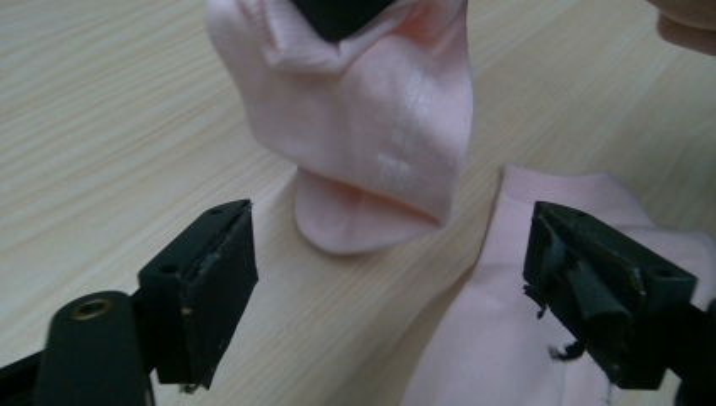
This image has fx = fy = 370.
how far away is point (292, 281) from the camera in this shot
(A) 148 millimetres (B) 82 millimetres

A

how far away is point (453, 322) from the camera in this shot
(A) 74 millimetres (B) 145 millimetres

B

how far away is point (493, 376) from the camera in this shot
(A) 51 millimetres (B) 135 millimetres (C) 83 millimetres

B

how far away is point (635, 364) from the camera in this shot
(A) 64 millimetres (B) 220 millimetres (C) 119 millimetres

A

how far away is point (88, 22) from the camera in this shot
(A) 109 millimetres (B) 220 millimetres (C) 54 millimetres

B

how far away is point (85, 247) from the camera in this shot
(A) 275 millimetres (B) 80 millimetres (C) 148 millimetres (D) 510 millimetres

C

